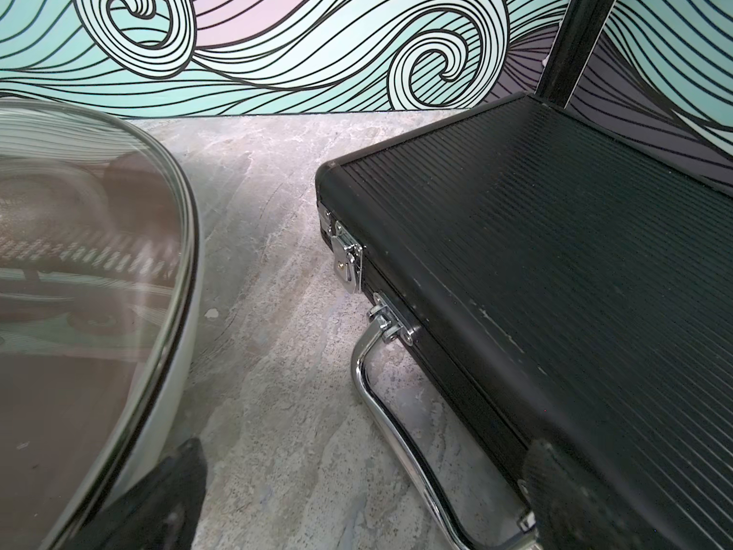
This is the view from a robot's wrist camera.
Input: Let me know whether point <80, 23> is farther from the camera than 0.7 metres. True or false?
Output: false
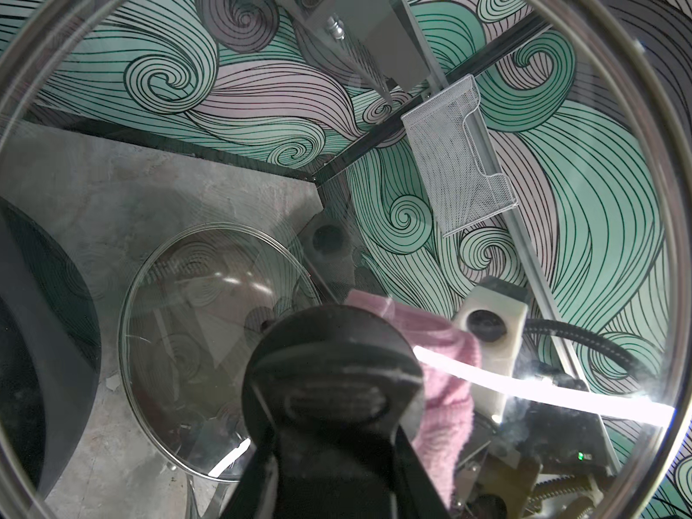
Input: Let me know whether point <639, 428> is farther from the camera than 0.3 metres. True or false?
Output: false
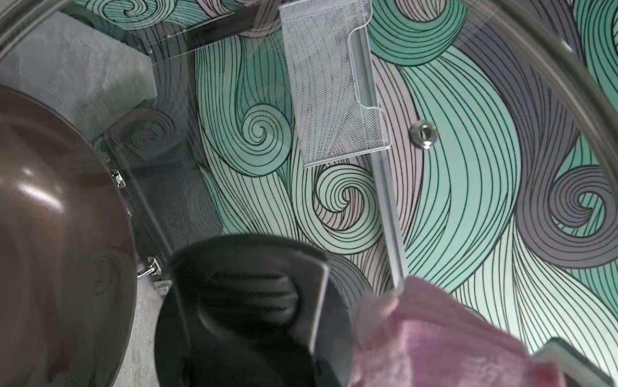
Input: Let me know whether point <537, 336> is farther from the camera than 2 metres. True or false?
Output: false
